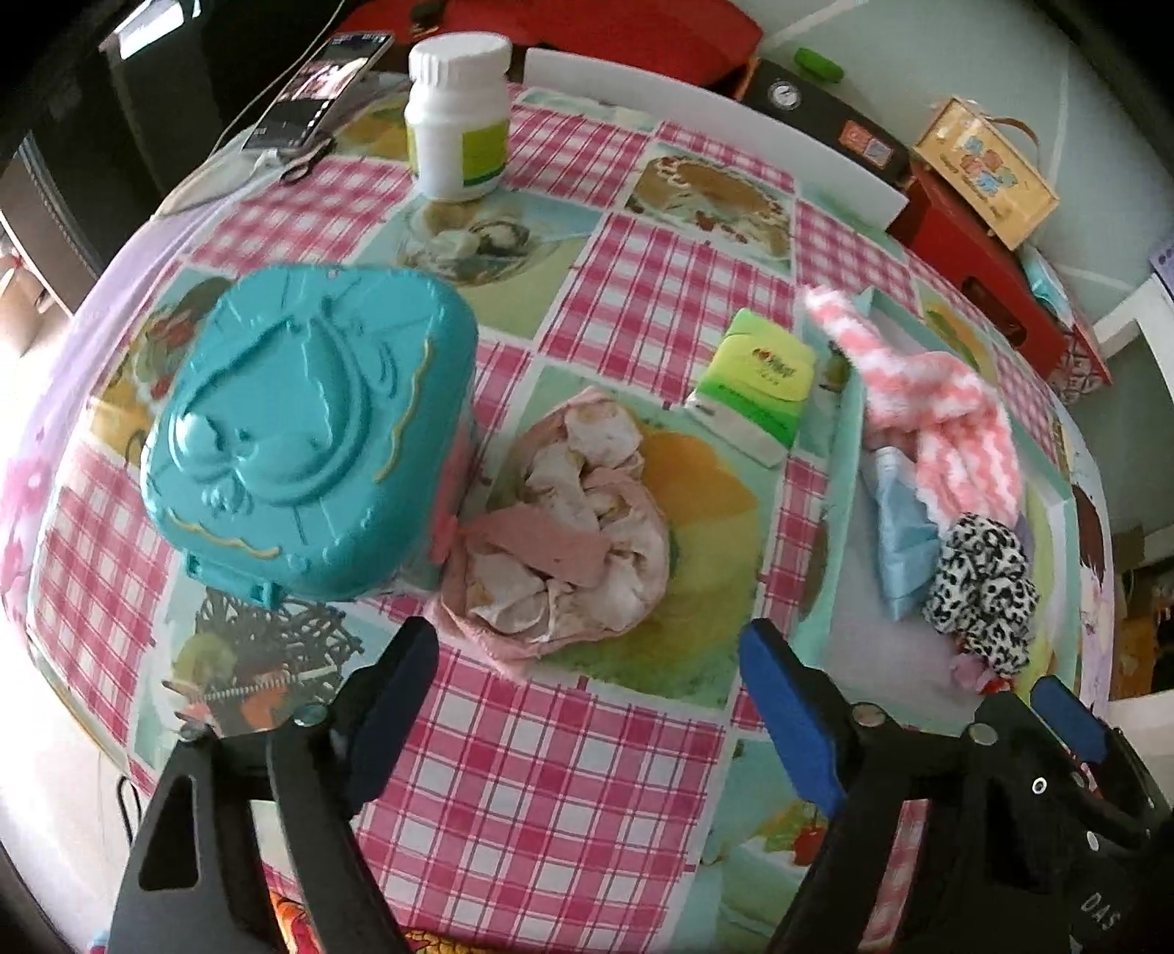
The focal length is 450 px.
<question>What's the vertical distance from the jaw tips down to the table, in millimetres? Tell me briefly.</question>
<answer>The fingertips are 30 mm off the table.</answer>
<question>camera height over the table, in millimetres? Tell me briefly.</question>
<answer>The camera is 163 mm above the table.</answer>
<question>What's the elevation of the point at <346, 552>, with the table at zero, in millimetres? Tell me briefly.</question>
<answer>Measured up from the table, the point at <346, 552> is at 84 mm.</answer>
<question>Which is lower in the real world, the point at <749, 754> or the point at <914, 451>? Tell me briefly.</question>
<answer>The one that's lower is the point at <749, 754>.</answer>
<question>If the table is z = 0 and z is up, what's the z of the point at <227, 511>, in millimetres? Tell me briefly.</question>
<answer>Measured up from the table, the point at <227, 511> is at 85 mm.</answer>
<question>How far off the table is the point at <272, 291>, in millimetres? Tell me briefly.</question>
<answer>Measured up from the table, the point at <272, 291> is at 87 mm.</answer>
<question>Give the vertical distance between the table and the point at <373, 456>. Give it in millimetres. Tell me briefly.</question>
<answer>The point at <373, 456> is 85 mm above the table.</answer>
